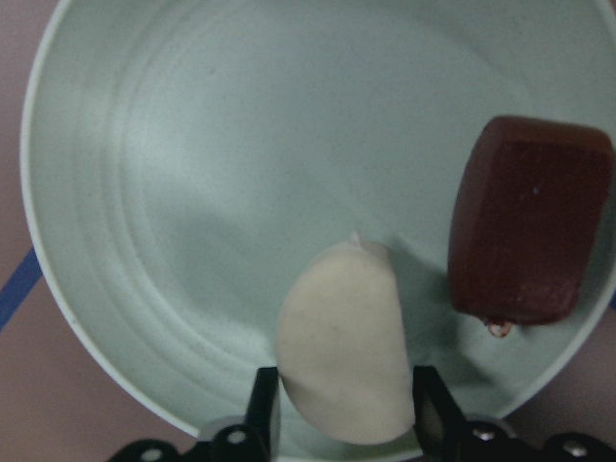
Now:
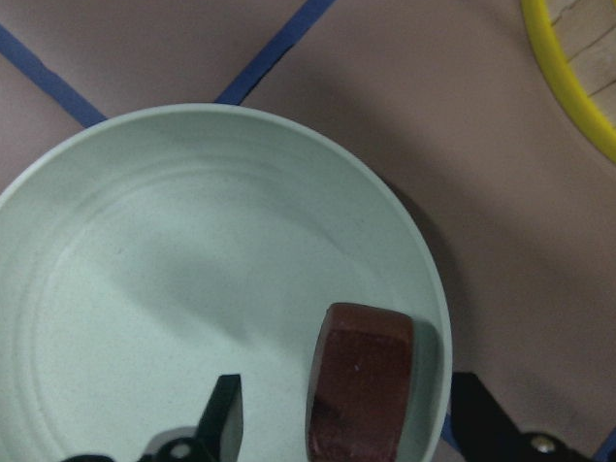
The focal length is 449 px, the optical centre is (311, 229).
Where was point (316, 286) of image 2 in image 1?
[455, 111]
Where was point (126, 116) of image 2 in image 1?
out of view
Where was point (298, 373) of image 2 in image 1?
[429, 217]
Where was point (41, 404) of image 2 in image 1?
[138, 250]
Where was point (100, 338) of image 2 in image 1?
[197, 177]
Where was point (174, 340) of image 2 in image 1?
[281, 179]
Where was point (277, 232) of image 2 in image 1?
[406, 40]
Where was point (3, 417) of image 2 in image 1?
[100, 262]
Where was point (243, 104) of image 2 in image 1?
out of view
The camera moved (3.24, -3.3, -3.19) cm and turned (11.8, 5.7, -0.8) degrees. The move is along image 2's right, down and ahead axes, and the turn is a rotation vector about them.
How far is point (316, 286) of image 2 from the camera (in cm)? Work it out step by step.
Same point in image 1: (455, 111)
Lens distortion: small
Without the rotation = (455, 111) rotated by (-11.8, -5.7, 0.8) degrees = (404, 209)
Parallax in x = 404 - 316 = 88 px
Pixels from centre = 404 - 311 = 93 px
Depth = (focal length * move right - pixels from centre * move ahead) / parallax = (449 * 3.24 - 93 * (-3.19)) / 88 = (1454.76 - (-296.67)) / 88 = 1751.43 / 88 = 19.9 cm
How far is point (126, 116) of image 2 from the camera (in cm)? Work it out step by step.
Same point in image 1: out of view, so can't triangulate
Estimated depth ~ 17.6 cm
